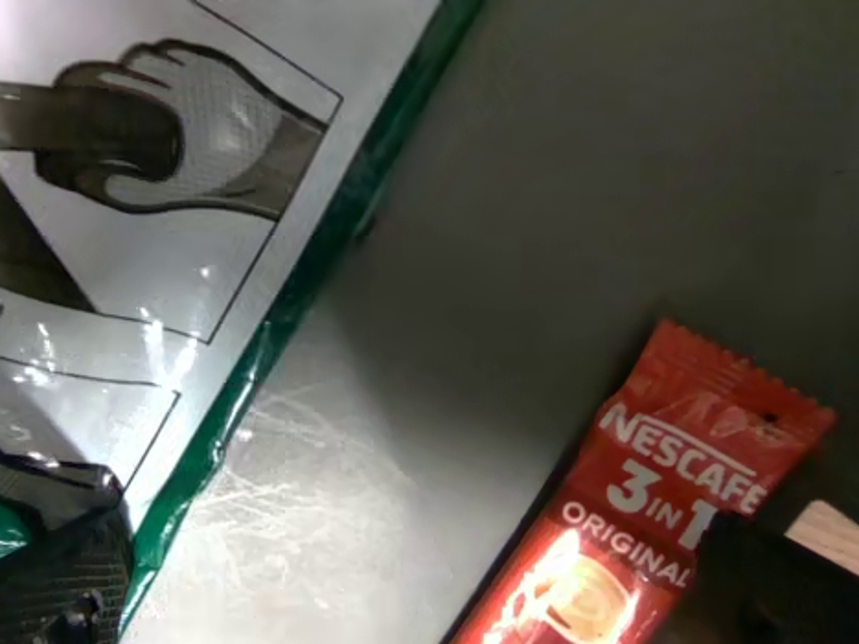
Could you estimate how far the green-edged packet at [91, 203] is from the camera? 8.2 centimeters.
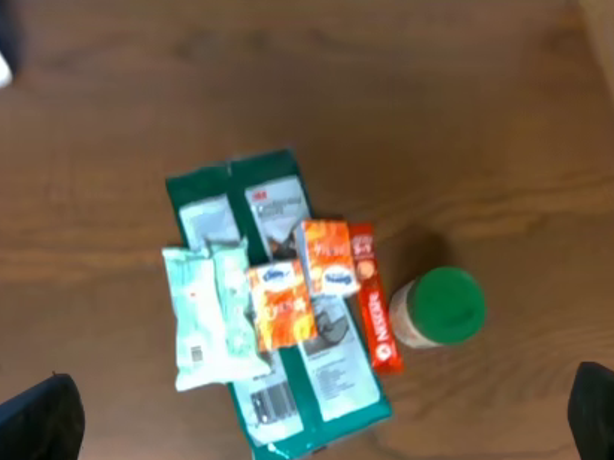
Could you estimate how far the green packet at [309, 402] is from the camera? 44.9 centimeters.
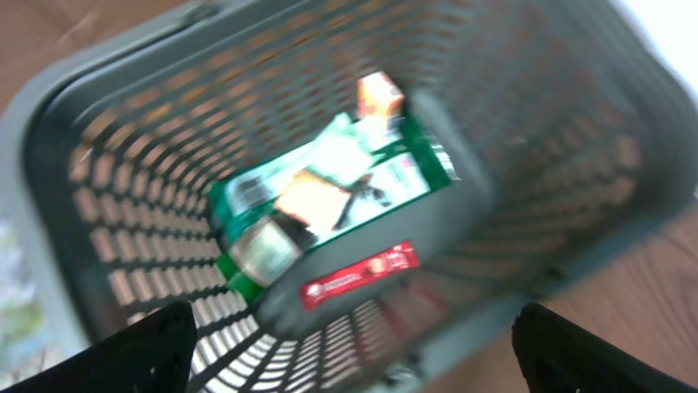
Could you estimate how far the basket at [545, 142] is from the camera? 36.5 centimeters.
